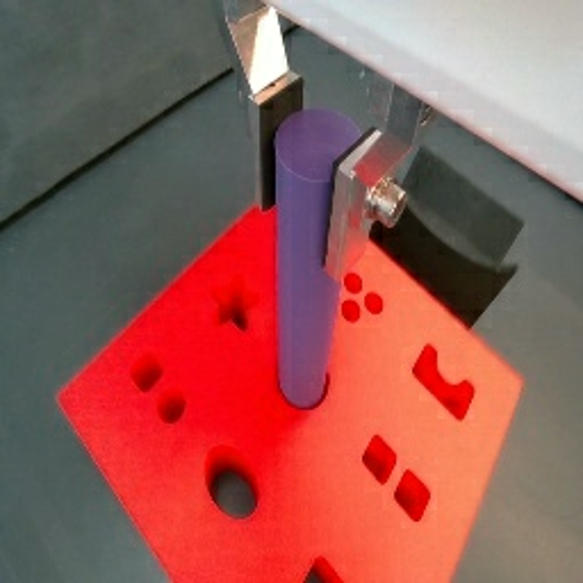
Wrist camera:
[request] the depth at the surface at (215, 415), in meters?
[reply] 0.225
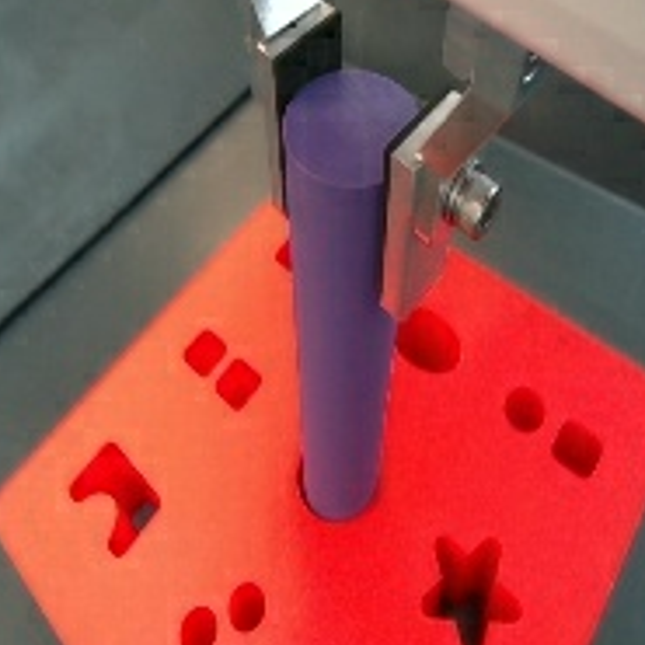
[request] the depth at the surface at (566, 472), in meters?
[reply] 0.229
